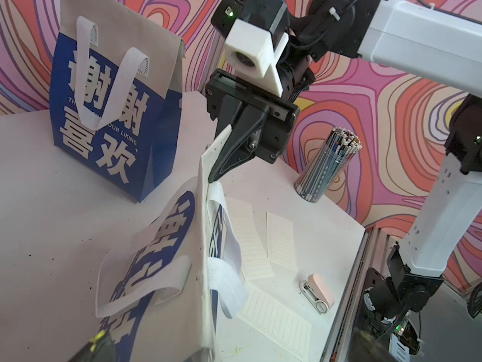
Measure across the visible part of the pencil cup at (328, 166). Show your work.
True span ≈ 7.5 cm
Edges: (315, 155), (338, 174)
Span in the image = √((338 − 315)² + (174 − 155)²) = 30 px
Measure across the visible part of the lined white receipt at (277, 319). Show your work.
True span ≈ 6.3 cm
Edges: (266, 336), (286, 307)
Span in the image = √((286 − 266)² + (336 − 307)²) = 35 px
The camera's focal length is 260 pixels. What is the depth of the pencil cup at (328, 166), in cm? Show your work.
Depth = focal length × true span / span in the image = 260 × 7.5 / 30 = 65.0 cm
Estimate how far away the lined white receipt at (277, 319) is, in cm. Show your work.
Depth = focal length × true span / span in the image = 260 × 6.3 / 35 = 46.8 cm
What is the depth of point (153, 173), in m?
0.470
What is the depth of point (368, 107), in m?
0.700
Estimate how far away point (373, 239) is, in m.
0.739
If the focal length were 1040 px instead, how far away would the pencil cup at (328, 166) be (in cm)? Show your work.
Depth = focal length × true span / span in the image = 1040 × 7.5 / 30 = 260.0 cm
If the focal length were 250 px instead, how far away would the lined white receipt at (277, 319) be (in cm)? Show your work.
Depth = focal length × true span / span in the image = 250 × 6.3 / 35 = 45.0 cm
